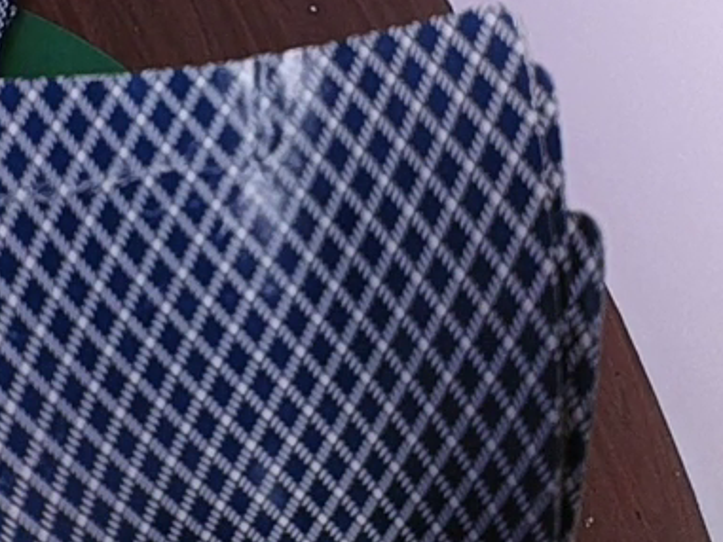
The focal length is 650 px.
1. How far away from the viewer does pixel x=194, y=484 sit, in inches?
2.2 in
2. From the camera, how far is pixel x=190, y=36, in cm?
33.3 cm
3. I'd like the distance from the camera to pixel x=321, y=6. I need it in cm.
39.6 cm
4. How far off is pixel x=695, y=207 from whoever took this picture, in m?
0.414 m
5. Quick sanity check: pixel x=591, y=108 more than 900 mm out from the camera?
no
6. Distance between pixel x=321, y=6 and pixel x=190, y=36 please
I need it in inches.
4.1 in
